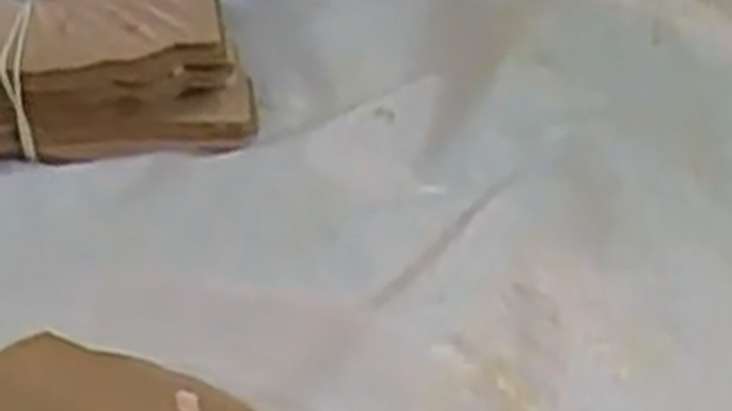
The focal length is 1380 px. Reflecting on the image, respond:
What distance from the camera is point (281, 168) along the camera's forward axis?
1.546ft

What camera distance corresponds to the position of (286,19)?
54.1 cm

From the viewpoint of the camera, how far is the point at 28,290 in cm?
41.3

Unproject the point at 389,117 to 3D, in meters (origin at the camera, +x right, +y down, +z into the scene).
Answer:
(0.008, -0.032, 0.497)

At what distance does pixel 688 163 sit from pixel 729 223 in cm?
2.9

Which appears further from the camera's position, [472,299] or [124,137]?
[124,137]

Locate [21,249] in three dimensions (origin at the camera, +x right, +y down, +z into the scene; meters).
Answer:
(-0.108, 0.014, 0.428)

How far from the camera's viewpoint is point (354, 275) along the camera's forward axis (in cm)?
43.0

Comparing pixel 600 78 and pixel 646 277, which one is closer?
pixel 646 277

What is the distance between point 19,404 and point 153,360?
0.135ft

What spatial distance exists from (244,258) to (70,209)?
0.061m

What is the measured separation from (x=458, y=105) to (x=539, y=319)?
114 mm

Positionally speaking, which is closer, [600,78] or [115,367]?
[115,367]

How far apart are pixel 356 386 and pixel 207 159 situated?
120mm

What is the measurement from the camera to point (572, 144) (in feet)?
1.585

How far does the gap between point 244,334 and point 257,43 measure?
0.164 metres

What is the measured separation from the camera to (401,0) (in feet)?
1.818

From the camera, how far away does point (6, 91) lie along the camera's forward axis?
0.461m

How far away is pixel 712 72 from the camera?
0.495 metres

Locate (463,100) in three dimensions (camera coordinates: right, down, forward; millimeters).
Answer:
(35, -38, 505)

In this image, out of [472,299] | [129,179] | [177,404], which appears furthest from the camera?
[129,179]

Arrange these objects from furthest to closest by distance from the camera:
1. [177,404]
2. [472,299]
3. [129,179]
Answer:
[129,179], [472,299], [177,404]

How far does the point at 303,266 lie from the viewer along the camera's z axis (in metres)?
0.434
